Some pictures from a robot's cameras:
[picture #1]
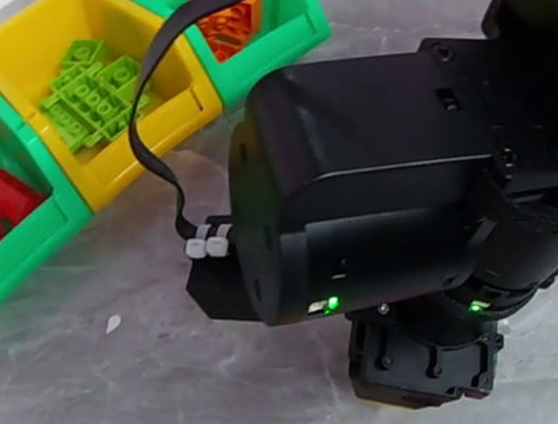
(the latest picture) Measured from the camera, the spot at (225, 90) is 39 cm away.
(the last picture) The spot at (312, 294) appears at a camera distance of 13 cm.
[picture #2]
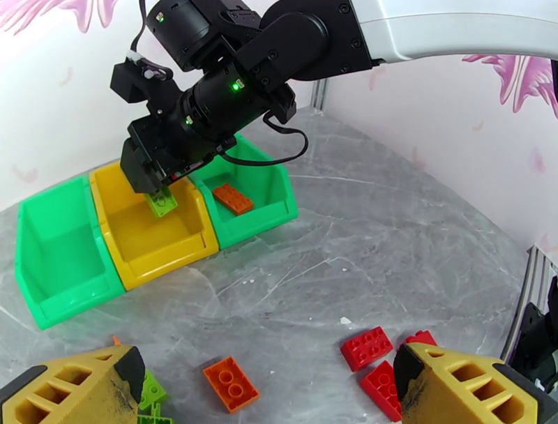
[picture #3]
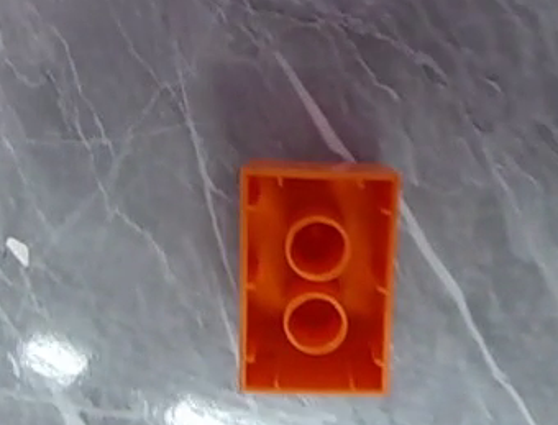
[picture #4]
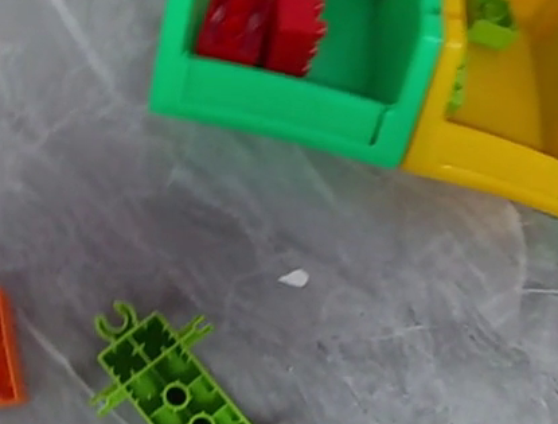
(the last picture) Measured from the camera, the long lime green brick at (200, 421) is 21 cm away.
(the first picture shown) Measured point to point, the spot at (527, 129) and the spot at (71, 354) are 30 cm apart.
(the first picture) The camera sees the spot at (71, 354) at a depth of 33 cm.
